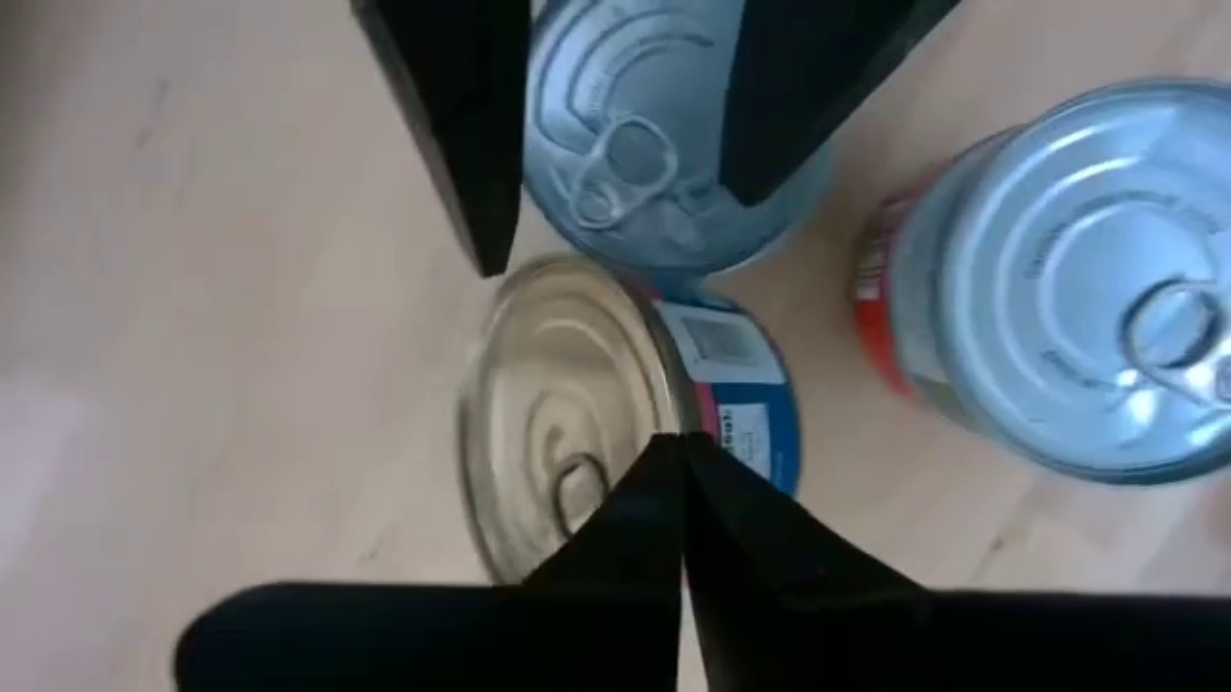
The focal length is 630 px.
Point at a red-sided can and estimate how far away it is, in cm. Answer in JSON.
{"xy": [1087, 289], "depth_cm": 13.4}
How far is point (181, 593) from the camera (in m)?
0.215
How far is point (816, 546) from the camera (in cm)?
6.6
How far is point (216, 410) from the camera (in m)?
0.208
